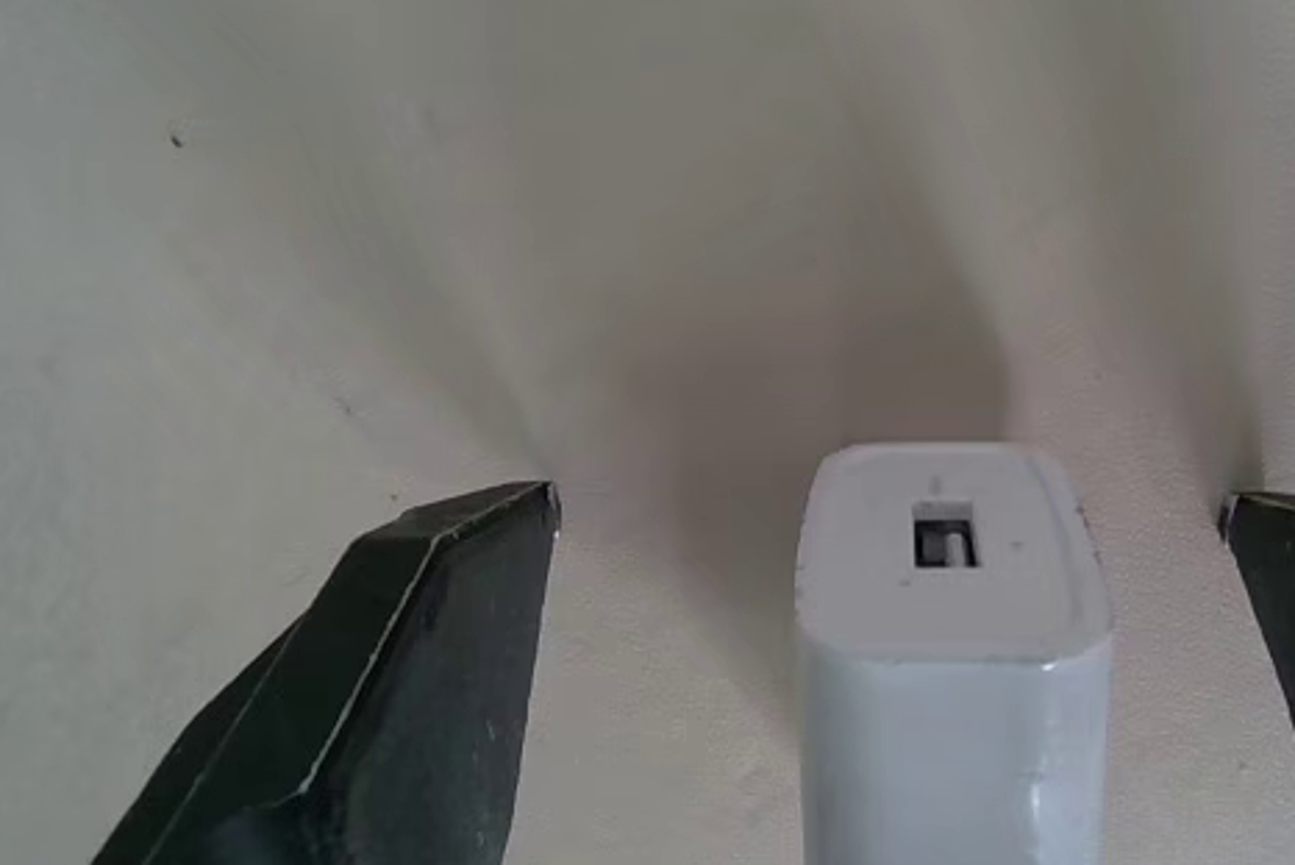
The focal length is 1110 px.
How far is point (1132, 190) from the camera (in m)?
0.098
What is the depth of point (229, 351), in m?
0.108
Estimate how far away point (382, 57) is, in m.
0.098
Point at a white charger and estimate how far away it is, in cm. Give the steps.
Position in the image: (957, 624)
Edge pixels: (804, 745), (1104, 745)
Apparent span = 1104 - 804 = 300 px
True span ≈ 2.1 cm
Distance from the camera = focal length × true span / apparent span = 1110 × 2.1 / 300 = 7.8 cm
